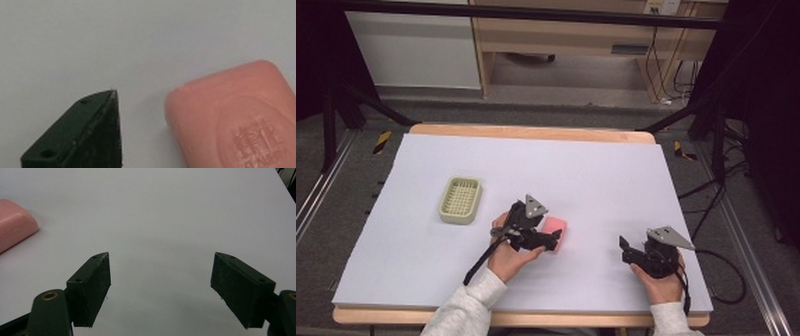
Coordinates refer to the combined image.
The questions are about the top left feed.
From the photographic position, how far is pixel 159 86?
0.576 ft

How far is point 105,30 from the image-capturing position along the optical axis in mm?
200

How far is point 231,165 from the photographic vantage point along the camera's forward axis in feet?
0.395

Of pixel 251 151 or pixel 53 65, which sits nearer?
pixel 251 151

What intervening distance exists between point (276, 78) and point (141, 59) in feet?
0.243

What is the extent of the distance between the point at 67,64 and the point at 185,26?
2.68 inches

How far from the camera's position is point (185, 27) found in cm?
19.6

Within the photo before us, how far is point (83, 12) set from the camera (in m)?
0.210

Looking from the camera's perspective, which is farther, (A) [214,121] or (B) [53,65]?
(B) [53,65]

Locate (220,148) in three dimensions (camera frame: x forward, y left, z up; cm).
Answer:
(12.5, -2.7, -2.4)

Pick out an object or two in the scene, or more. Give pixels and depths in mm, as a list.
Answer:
- soap (261,163): 119 mm

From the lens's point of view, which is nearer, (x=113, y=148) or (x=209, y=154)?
(x=113, y=148)

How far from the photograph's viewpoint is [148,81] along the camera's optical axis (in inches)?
6.99

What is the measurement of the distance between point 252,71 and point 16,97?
0.116 metres

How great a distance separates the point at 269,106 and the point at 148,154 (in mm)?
58

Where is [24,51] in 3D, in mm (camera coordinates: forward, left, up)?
(197, 66, 17)

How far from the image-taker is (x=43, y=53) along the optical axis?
19.5cm

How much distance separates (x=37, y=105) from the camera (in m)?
0.177
